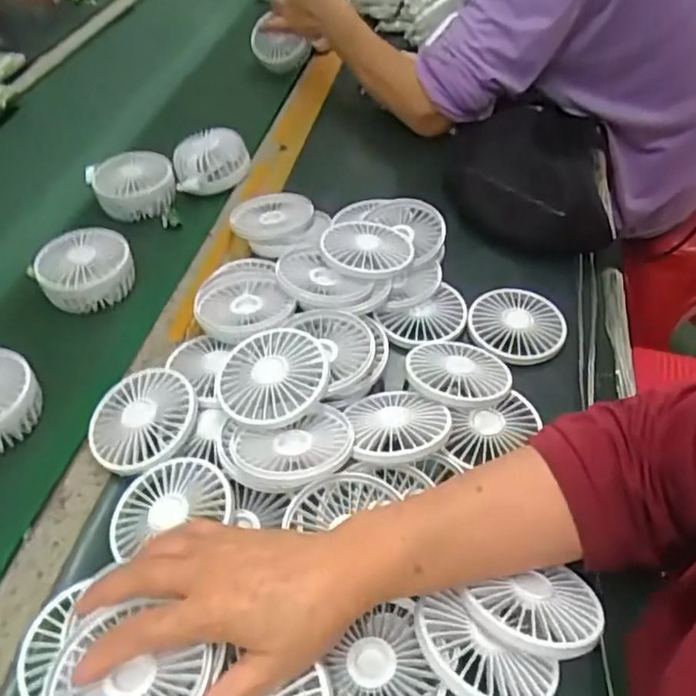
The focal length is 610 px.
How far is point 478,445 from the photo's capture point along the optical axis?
467mm

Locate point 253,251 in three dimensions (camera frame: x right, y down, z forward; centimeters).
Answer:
(-9.7, -9.9, 62.1)

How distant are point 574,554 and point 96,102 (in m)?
1.075

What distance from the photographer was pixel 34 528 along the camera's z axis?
1.438 ft

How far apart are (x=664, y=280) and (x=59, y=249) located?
904mm

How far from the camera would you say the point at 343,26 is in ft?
2.786

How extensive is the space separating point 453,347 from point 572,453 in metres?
0.171

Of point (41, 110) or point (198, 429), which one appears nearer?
point (198, 429)

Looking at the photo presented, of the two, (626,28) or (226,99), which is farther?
(226,99)

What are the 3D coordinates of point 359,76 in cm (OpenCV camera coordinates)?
(1.5, -36.3, 81.1)

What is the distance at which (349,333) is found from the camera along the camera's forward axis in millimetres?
506

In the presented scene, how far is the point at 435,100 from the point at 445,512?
1.878 ft

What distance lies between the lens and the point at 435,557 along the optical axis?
345 millimetres

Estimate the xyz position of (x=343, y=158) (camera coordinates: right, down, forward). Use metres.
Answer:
(-0.006, -0.235, 0.751)

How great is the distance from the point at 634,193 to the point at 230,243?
0.598m

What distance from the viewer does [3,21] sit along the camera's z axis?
131.3 cm

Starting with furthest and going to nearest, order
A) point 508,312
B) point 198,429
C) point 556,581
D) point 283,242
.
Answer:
point 283,242 > point 508,312 > point 198,429 > point 556,581

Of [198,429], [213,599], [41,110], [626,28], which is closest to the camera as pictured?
[213,599]

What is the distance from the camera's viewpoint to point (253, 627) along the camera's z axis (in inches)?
12.44

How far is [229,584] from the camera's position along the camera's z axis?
327 mm

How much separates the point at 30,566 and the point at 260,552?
18.2cm

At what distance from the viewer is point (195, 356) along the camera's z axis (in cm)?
51.9

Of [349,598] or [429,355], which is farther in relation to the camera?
[429,355]
